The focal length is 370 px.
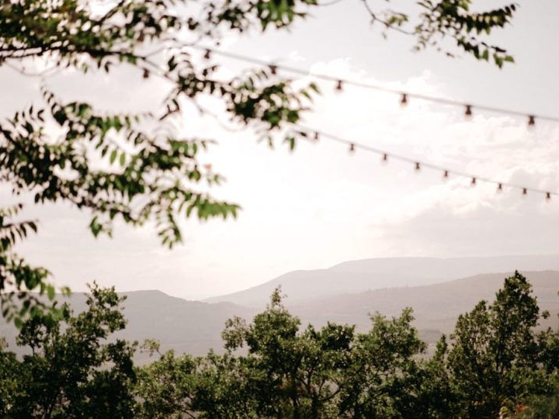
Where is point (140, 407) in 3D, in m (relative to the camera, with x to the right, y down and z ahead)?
(-7.34, 10.45, 19.45)

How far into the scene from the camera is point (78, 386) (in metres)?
17.5

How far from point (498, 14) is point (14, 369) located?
828 inches

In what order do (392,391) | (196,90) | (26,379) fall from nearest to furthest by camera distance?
1. (196,90)
2. (26,379)
3. (392,391)

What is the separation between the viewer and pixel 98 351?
1857 centimetres

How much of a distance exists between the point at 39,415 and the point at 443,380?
22.7 meters

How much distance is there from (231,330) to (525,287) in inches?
776

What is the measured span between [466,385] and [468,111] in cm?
2540

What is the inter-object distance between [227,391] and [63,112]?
20.6 meters

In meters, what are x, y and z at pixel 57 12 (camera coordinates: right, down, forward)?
(-3.04, -2.69, 5.04)

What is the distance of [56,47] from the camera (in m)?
4.83

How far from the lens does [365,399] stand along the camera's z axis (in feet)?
69.9

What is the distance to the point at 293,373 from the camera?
2134 cm

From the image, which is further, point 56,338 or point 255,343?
point 255,343

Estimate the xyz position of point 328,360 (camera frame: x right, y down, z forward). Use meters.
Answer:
(2.73, 8.51, 20.83)

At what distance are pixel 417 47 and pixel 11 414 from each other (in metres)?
20.1

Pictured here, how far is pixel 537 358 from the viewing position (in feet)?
81.8

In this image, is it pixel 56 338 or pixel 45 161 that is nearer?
pixel 45 161

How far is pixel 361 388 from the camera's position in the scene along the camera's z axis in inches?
810

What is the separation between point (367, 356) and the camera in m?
20.7

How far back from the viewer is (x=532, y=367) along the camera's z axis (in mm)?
24175

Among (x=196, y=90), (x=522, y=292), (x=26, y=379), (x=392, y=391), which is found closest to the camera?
(x=196, y=90)

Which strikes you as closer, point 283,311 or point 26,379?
point 26,379
